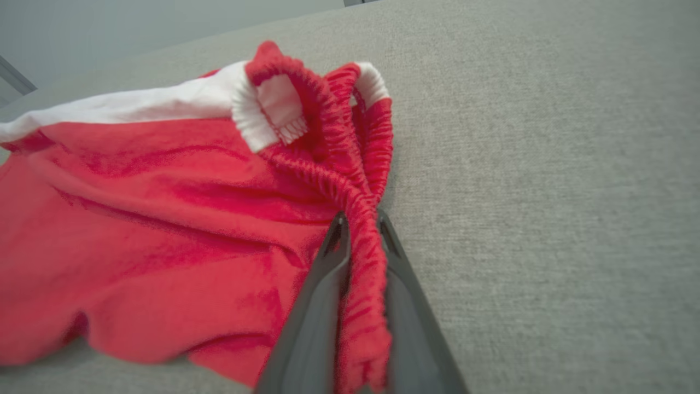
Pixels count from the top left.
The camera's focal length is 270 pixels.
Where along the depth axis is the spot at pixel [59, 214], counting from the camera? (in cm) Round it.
13

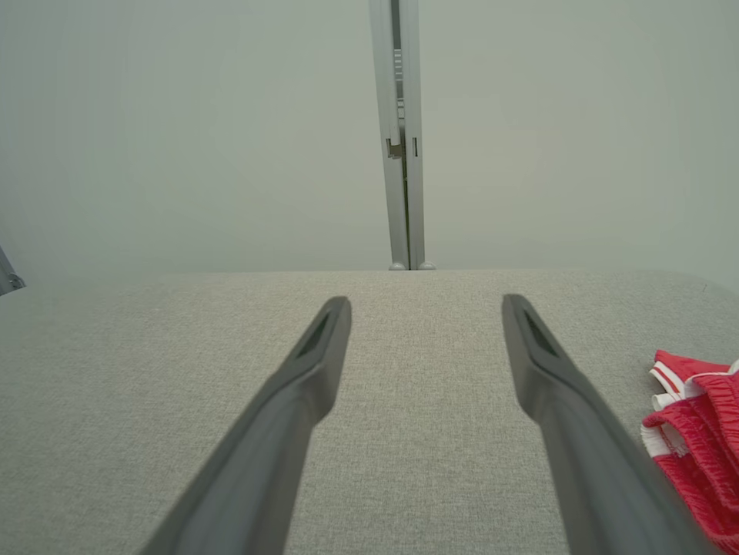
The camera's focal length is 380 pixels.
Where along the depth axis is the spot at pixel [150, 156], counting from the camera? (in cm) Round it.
82

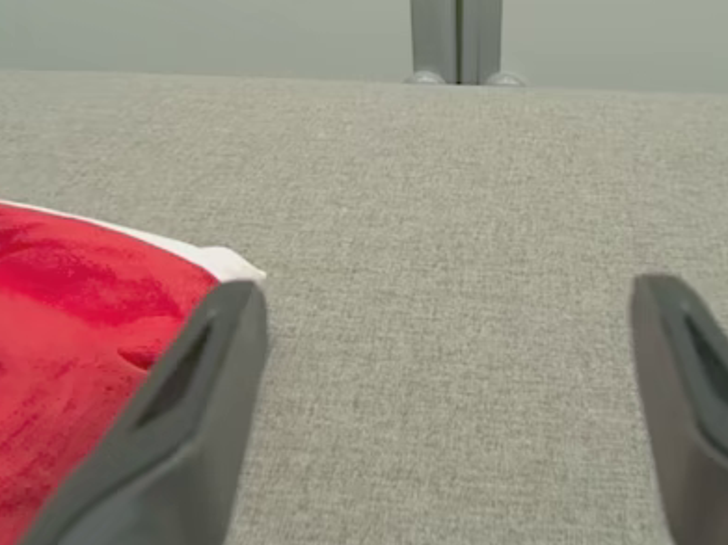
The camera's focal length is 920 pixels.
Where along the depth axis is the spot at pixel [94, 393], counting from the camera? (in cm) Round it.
22

